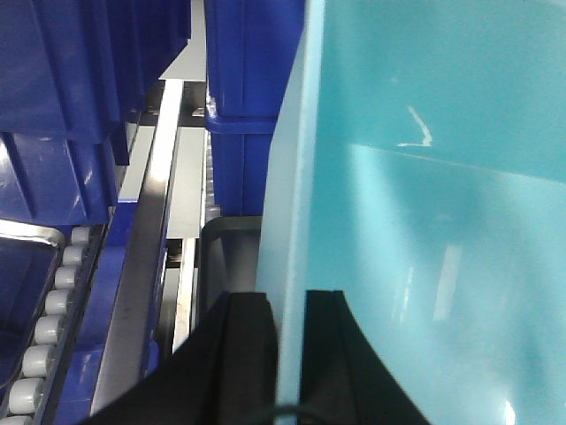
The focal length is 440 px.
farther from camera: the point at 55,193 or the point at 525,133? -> The point at 55,193
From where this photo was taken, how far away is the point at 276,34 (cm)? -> Approx. 44.1 cm
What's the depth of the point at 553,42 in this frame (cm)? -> Approx. 21.7 cm
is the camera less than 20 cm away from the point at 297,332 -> Yes
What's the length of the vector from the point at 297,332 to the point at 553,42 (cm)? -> Approx. 21.2 cm
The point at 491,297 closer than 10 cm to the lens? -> No
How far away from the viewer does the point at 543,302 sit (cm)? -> Approx. 21.2 cm
